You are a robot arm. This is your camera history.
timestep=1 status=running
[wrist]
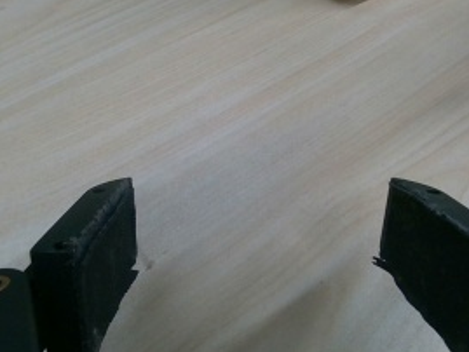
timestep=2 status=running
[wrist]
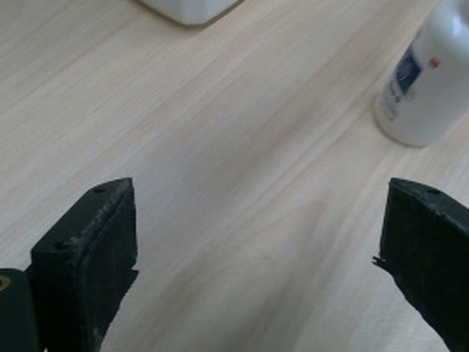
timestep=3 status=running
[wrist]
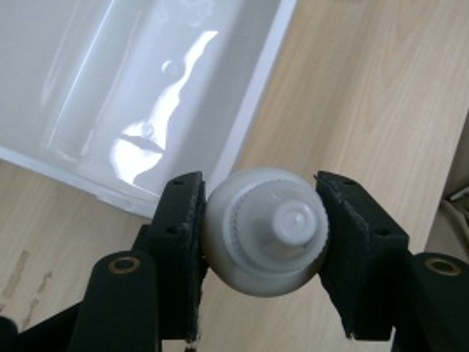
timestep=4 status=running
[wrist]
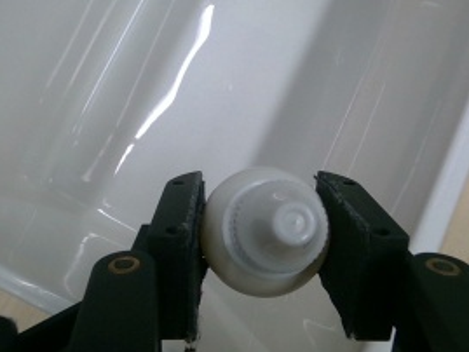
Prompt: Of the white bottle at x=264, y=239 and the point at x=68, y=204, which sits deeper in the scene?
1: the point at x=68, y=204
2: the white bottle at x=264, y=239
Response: 1

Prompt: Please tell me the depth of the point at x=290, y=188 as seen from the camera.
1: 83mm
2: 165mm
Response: 1

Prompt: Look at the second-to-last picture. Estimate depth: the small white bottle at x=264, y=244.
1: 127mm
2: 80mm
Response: 2

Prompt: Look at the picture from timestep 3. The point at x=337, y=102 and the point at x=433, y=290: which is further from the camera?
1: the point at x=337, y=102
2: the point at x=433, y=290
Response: 1

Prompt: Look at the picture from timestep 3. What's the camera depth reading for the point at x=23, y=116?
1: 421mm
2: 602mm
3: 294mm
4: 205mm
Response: 3

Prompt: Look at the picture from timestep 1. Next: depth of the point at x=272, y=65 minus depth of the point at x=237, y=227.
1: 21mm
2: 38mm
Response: 2

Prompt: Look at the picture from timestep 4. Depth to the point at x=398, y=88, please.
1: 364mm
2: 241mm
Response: 2

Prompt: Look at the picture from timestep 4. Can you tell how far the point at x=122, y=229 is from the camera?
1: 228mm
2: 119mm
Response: 1

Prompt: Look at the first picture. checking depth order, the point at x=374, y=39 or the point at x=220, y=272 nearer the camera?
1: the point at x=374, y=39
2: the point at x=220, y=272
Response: 2

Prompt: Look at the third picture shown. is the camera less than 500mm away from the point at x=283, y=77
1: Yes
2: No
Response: 1

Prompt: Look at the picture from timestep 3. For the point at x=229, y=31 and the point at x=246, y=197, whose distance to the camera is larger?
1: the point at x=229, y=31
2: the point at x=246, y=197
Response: 1

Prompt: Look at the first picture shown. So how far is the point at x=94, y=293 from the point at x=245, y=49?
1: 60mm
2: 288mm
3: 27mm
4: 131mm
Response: 4

